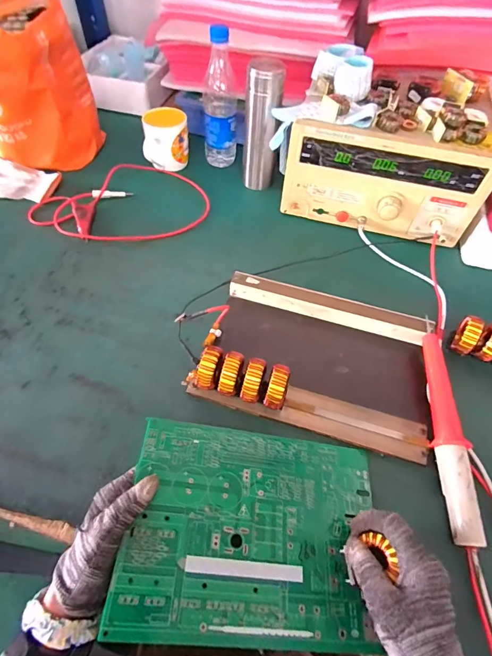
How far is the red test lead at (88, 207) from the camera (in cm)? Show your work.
Opposite edges: (29, 207), (211, 206)
True size parallel to the image plane ≈ 33.4 cm
Size in the image = √((211 - 29)² + (207 - 206)²) = 182 px
Focal length ≈ 360 px
Distance = focal length × true size / size in the image = 360 × 33.4 / 182 = 66.1 cm
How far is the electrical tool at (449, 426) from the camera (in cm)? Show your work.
Opposite edges: (425, 334), (474, 547)
True size parallel to the image plane ≈ 26.5 cm
Size in the image = √((474 - 425)² + (547 - 334)²) = 219 px
Distance = focal length × true size / size in the image = 360 × 26.5 / 219 = 43.6 cm
